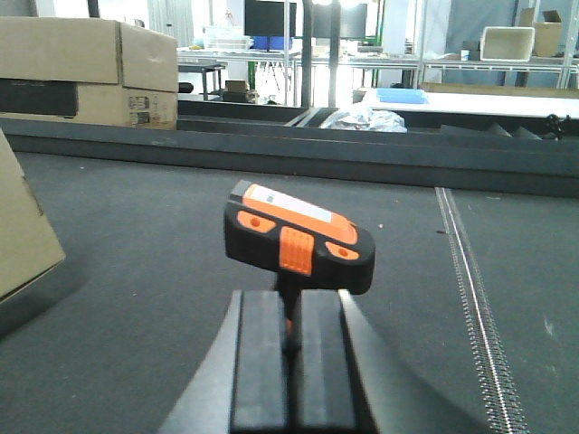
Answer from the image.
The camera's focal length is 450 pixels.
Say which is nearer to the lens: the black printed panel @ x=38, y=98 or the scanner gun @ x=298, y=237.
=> scanner gun
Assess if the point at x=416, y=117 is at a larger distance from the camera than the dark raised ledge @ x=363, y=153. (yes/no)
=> yes
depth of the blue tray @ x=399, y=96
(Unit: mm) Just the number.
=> 2237
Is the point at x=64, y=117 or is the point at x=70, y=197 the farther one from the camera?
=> point at x=64, y=117
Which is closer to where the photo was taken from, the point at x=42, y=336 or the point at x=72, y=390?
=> point at x=72, y=390
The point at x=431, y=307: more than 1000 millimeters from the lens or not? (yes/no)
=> no
